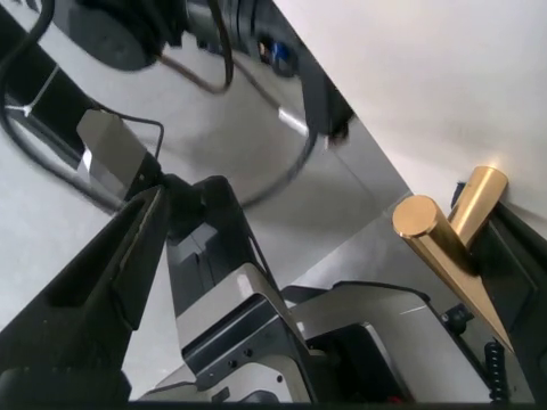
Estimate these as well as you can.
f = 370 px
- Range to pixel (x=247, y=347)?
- About 0.505 metres
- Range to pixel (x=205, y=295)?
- About 0.559 metres
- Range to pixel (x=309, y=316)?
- About 0.751 metres
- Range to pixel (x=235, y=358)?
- About 0.507 metres
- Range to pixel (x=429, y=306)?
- About 0.701 metres
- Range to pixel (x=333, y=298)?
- About 0.759 metres
